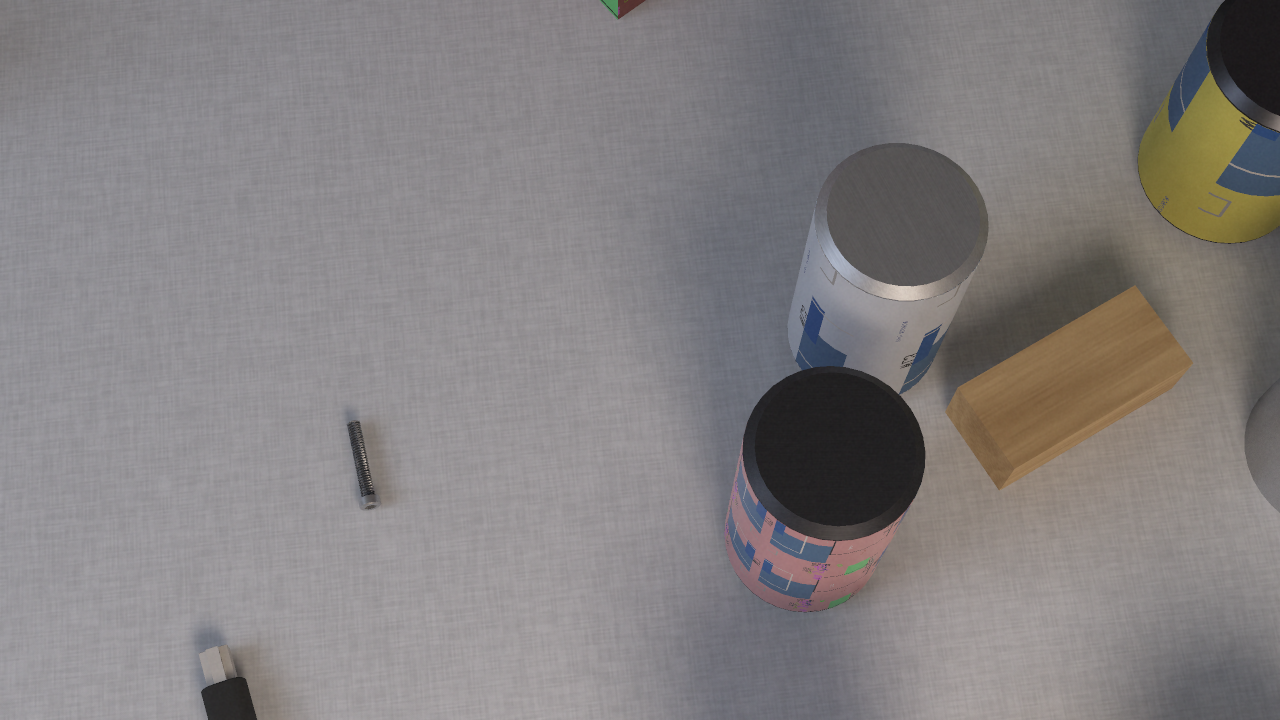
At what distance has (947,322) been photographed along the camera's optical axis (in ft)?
2.342

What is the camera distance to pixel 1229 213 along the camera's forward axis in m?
0.774

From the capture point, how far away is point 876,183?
677mm

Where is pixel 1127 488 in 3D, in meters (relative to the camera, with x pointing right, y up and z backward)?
(0.209, -0.055, -0.763)

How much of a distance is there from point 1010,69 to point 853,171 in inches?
7.58

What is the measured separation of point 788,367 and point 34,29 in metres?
0.387

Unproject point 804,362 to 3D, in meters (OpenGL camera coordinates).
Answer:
(0.071, -0.001, -0.766)

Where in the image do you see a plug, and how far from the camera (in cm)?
(224, 687), 71.4 cm

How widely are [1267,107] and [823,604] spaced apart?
0.265 metres

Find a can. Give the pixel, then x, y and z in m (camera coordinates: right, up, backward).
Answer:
[886, 263], at (0.092, 0.036, -0.666)

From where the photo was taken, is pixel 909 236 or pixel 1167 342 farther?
pixel 1167 342

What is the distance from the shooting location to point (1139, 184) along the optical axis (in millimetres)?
815

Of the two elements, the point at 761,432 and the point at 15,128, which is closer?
the point at 761,432

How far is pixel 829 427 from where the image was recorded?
642mm

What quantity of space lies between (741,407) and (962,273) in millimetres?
142

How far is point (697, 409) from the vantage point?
2.537 feet

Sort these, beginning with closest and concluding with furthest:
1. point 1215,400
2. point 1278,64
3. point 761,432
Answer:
point 761,432 < point 1278,64 < point 1215,400

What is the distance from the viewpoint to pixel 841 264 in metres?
0.667

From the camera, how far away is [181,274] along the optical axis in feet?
2.601
